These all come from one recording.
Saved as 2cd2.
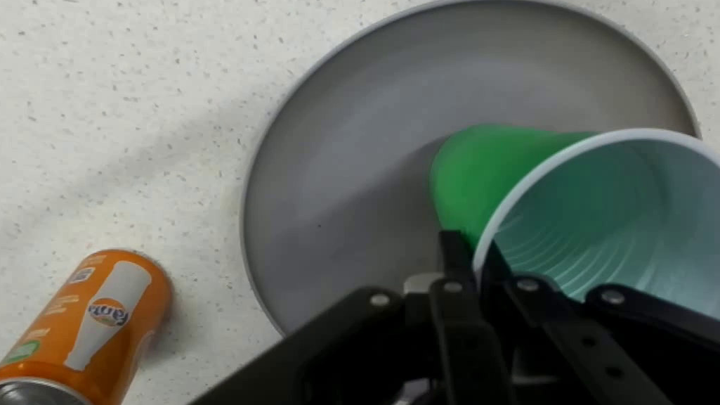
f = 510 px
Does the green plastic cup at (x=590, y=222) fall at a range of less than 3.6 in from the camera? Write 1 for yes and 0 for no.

0

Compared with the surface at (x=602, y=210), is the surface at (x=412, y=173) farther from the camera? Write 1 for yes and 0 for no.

1

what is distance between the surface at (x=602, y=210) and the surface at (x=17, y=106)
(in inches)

11.4 in.

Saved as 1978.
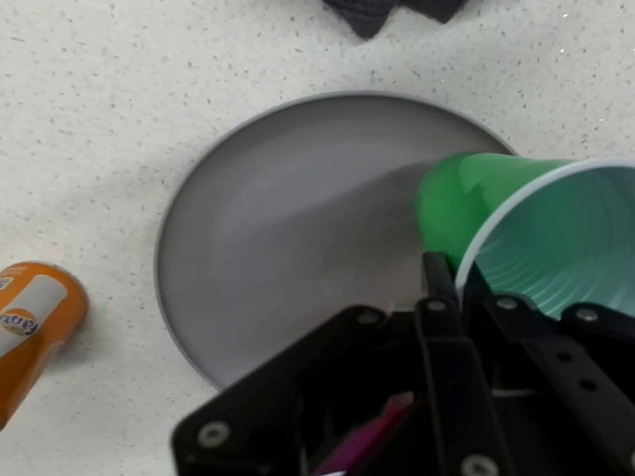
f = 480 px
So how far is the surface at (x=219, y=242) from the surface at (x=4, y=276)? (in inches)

5.1 in.

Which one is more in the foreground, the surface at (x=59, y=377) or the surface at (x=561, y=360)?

The surface at (x=561, y=360).

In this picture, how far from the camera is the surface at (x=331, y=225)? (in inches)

12.3 in.

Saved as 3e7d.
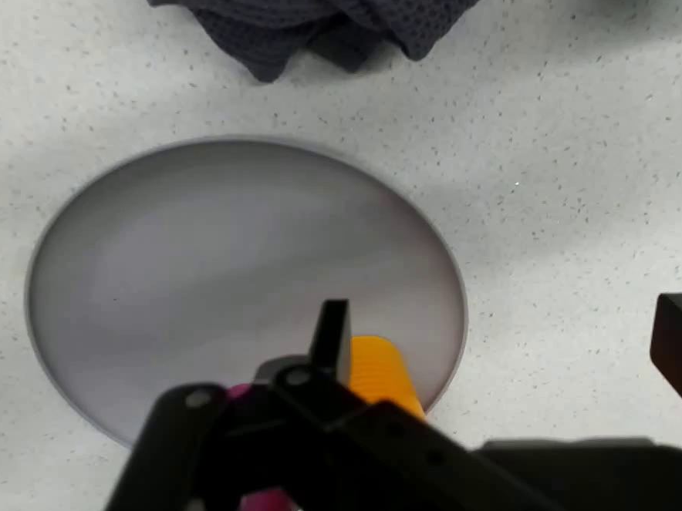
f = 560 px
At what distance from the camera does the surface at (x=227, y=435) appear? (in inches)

4.2 in.

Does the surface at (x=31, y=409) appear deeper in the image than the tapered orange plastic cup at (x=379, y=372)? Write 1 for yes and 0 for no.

1

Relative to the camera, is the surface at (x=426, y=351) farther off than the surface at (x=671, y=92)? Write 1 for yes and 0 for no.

1

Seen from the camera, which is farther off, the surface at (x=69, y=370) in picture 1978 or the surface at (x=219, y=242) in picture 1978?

The surface at (x=69, y=370) in picture 1978.

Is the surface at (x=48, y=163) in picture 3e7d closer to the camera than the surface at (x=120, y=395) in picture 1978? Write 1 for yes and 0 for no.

1

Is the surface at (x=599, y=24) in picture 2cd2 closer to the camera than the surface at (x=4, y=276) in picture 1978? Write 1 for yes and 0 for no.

1

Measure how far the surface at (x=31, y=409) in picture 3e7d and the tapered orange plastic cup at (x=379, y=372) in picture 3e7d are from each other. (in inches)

9.7 in.

